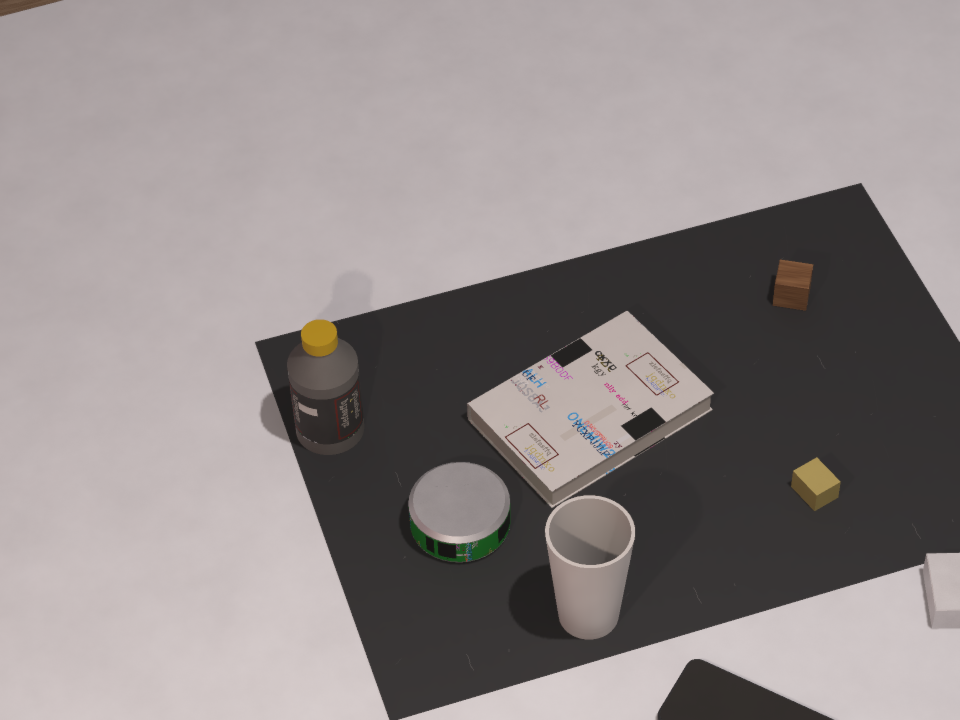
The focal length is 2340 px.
d(the bottle located at <325, 390>, the block located at <815, 484>):
42 centimetres
distance camera to the block located at <815, 484>:
197 centimetres
the spot at pixel <570, 600> observed depth:
185 centimetres
